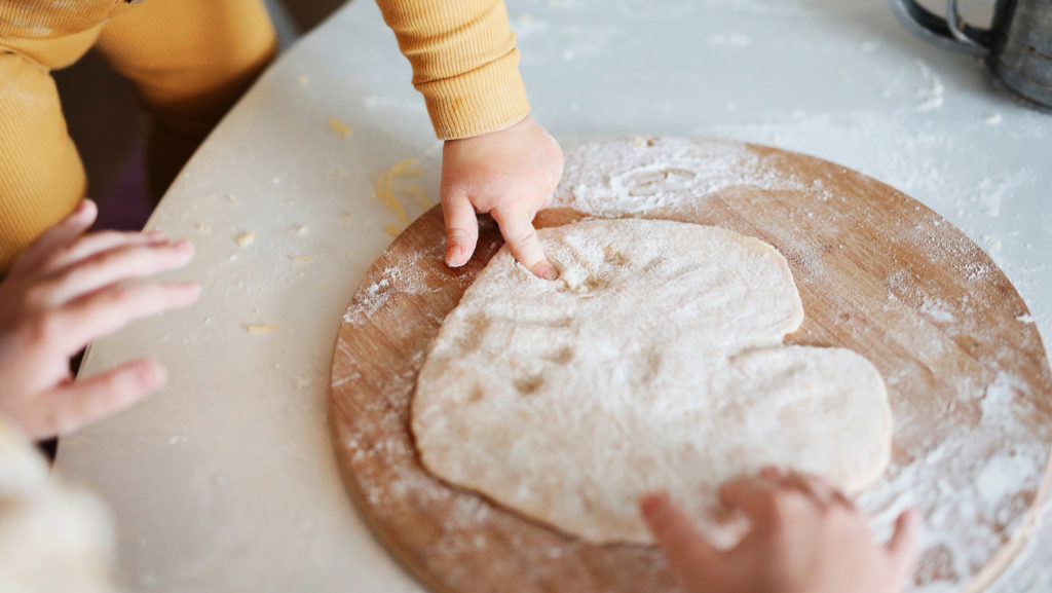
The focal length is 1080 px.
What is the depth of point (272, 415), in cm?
50.7
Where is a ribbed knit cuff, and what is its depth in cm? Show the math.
Location: (477, 99)
Edges: (430, 115), (523, 84)
Apparent span = sqrt((523 - 430)**2 + (115 - 84)**2) = 98 px
Actual span ~ 5.2 cm
Distance from the camera = focal length * actual span / apparent span = 1080 * 5.2 / 98 = 57.3 cm
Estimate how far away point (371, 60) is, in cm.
72.6
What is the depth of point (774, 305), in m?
0.52
